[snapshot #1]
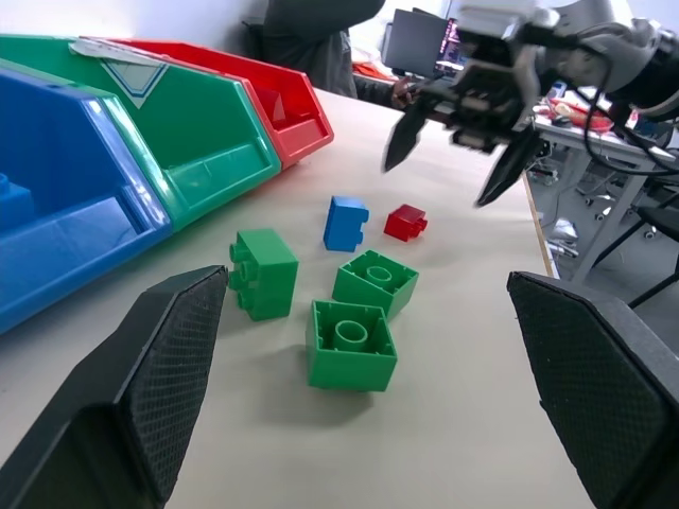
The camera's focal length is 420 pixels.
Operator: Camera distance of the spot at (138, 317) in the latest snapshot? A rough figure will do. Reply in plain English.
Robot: 70mm from the camera.
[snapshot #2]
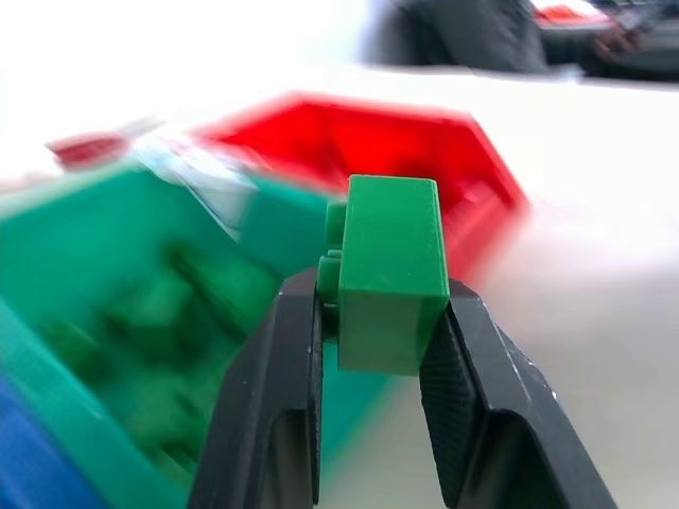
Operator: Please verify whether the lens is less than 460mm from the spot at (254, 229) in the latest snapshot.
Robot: yes
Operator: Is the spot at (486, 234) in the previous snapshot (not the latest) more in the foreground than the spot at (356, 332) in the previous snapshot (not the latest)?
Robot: no
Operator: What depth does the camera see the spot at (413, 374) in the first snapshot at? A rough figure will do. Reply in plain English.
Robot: It's 183mm away.
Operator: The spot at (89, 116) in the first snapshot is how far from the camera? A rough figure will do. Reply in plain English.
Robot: It's about 174mm away.
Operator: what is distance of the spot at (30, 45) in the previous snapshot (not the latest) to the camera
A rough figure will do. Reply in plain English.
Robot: 267mm or so.
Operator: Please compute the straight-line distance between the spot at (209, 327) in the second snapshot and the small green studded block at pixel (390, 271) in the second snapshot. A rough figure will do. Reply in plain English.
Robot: About 171mm, straight-line.
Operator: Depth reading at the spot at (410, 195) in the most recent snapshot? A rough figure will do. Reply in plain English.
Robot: It's 91mm away.
